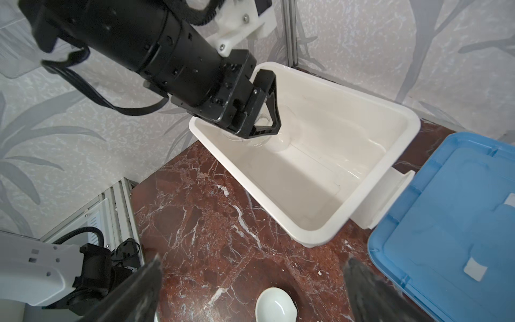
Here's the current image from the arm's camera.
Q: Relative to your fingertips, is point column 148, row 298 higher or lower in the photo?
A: In the photo, point column 148, row 298 appears lower than the fingertips.
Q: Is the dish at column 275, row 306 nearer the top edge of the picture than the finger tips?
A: No.
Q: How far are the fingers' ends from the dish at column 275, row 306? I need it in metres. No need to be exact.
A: Close to 0.28m.
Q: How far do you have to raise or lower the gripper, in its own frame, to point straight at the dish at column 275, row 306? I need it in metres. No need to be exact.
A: Shift 0.25m down.
